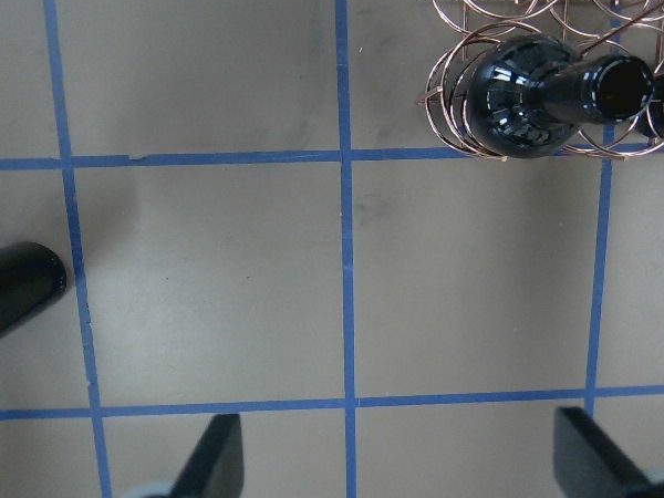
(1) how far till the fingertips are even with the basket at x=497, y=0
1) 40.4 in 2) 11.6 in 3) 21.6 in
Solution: 2
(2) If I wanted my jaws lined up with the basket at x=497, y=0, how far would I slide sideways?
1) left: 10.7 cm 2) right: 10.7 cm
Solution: 2
